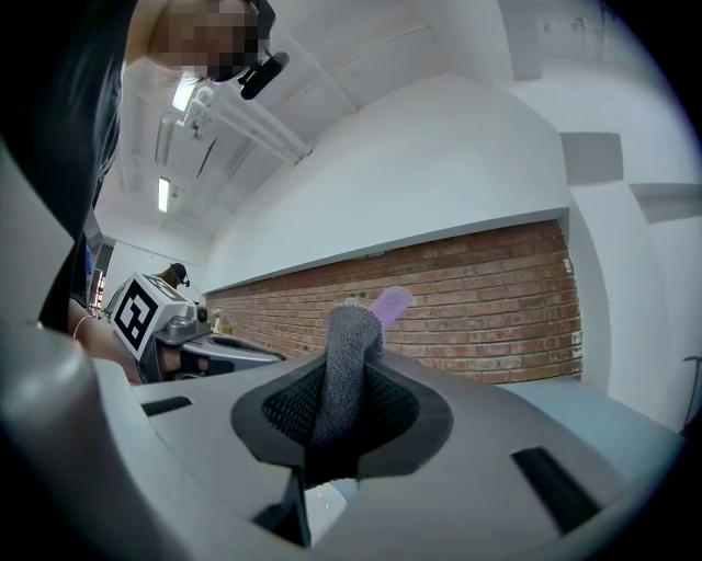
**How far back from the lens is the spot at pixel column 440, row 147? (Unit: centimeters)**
72.4

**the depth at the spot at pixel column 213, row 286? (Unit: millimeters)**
2735

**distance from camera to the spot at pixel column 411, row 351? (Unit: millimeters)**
711

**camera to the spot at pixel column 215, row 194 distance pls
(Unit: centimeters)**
261.0

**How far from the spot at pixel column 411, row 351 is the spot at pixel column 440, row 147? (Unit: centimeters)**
110.7

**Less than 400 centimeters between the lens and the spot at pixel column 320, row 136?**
Yes

